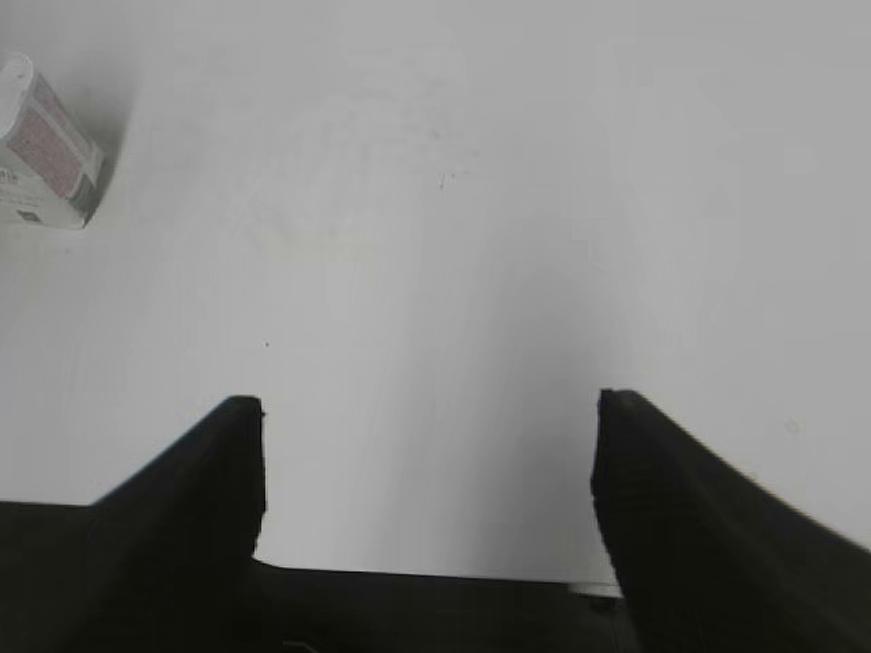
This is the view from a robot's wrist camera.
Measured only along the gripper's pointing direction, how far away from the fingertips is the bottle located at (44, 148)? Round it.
Roughly 26 cm
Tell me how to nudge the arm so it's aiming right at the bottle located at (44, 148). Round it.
20 cm left, 0 cm up
